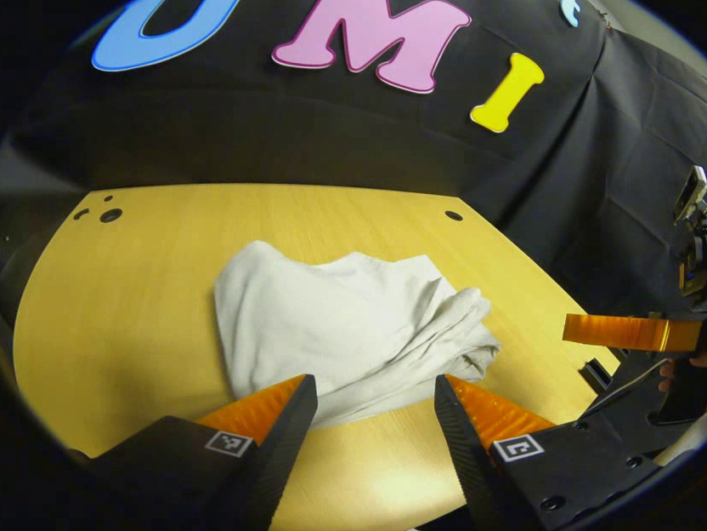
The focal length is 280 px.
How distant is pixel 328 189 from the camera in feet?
2.07

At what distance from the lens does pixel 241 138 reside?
42.7cm

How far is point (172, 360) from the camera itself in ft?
0.75

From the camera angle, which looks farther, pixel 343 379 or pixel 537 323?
pixel 537 323

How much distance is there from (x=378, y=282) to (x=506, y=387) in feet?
0.83

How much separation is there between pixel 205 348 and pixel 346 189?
530 mm

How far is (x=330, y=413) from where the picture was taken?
0.717ft

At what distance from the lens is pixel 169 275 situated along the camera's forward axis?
30.9 centimetres

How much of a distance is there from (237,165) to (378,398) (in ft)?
1.68

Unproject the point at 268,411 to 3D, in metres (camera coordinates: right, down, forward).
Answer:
(-0.040, 0.074, 0.102)

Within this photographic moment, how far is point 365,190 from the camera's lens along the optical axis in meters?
0.68

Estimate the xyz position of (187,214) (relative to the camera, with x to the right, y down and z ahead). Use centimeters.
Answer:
(-30.7, -10.0, 42.4)

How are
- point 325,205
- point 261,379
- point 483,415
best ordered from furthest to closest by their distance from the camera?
point 325,205 > point 261,379 > point 483,415

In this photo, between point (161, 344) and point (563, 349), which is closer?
point (161, 344)

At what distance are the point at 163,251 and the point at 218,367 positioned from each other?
0.736 feet

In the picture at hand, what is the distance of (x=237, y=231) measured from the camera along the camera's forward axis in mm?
421

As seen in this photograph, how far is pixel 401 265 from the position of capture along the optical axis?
0.45 meters

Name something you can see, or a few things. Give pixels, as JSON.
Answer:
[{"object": "table", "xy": [119, 312]}]
